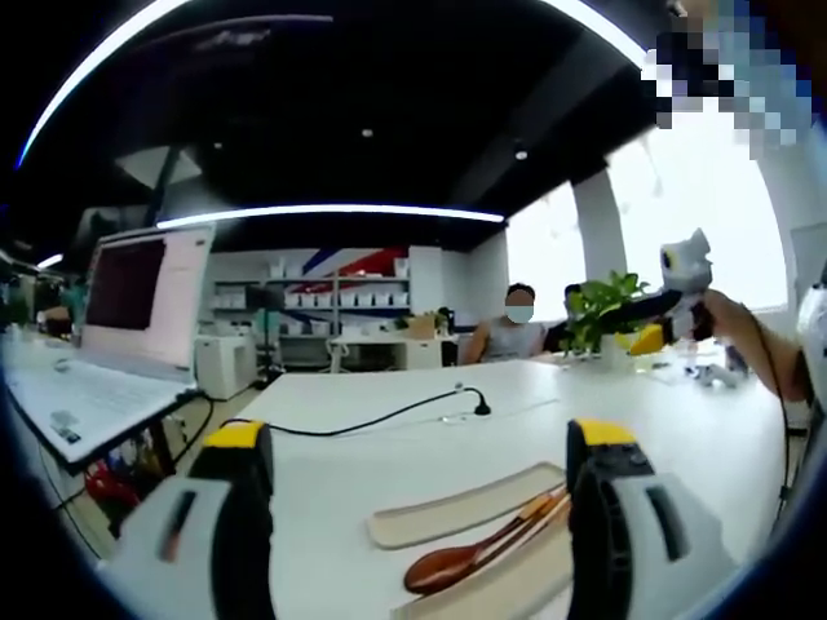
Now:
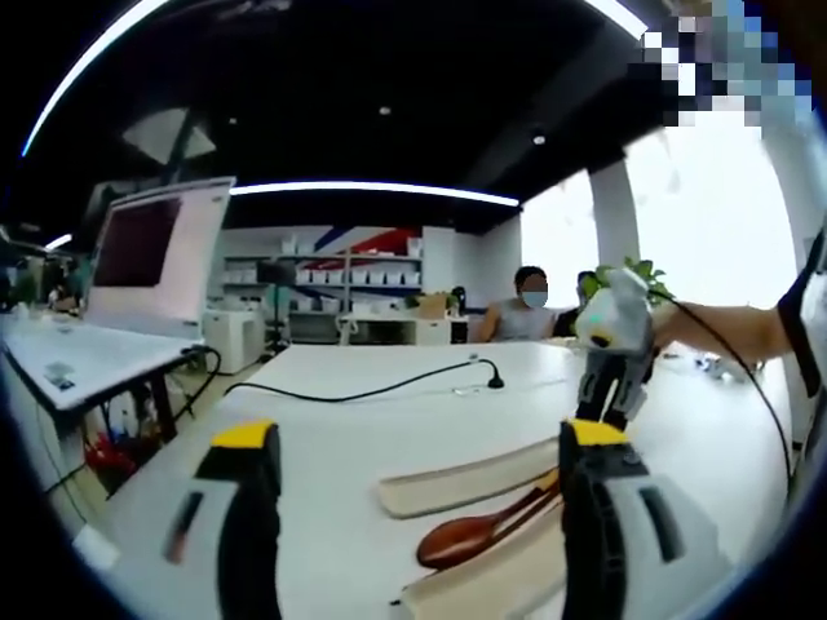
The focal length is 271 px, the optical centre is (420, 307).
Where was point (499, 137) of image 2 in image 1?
[481, 154]
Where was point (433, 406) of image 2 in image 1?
[422, 436]
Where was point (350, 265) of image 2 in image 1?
[339, 288]
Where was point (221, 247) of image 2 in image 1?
[210, 272]
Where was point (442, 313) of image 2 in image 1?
[432, 333]
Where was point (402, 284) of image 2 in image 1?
[391, 305]
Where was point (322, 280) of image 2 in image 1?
[311, 304]
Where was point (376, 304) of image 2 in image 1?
[366, 326]
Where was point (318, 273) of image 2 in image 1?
[307, 296]
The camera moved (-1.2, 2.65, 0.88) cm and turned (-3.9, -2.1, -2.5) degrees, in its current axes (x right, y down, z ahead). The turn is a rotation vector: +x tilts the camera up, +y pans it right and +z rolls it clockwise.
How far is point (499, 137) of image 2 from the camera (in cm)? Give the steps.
In image 1: (481, 154)
Lens distortion: too large to triangulate
Depth by eye ~ 256.3 cm
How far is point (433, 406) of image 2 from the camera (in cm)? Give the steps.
In image 1: (422, 436)
Lens distortion: too large to triangulate
Depth by eye ~ 44.1 cm
